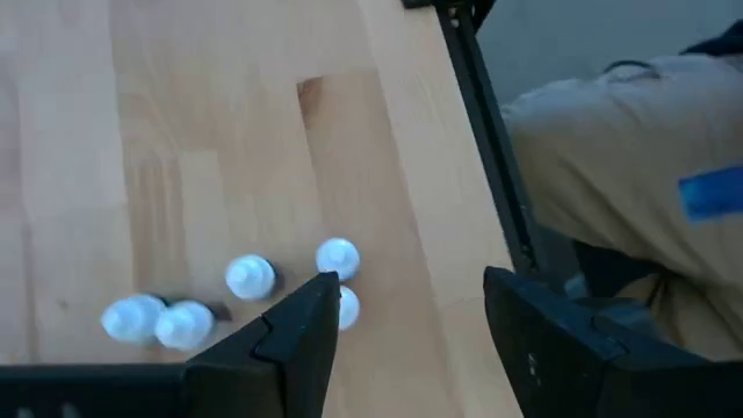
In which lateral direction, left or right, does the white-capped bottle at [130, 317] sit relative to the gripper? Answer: Left, as far as I can tell.
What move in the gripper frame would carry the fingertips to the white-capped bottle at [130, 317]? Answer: It's 9.8 cm left, 2.6 cm down and 1.7 cm forward in the gripper's frame.
